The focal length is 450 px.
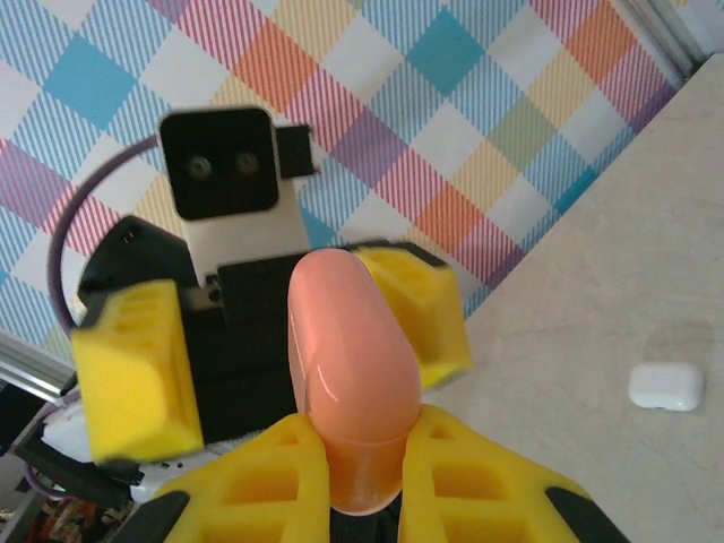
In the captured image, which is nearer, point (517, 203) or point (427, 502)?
point (427, 502)

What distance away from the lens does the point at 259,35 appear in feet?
1.966

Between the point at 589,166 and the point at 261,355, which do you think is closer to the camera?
the point at 261,355

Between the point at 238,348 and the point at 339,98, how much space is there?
55.2cm

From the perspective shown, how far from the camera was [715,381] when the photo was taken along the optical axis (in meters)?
0.389

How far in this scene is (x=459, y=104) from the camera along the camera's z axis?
0.670 m

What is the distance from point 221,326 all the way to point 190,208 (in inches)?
1.84

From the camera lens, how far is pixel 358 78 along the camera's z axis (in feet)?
2.085

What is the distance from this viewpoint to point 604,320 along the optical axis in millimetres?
517

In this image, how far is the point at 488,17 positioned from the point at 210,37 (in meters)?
0.391

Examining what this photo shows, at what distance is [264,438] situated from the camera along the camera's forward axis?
79 mm

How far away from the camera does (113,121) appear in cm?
60.9

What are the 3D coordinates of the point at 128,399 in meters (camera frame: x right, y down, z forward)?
(-0.054, 0.030, 0.104)

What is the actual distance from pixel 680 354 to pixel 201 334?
456 mm

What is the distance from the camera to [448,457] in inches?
2.80

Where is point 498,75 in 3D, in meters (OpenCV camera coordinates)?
(0.213, -0.298, 0.665)

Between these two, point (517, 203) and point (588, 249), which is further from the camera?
point (517, 203)
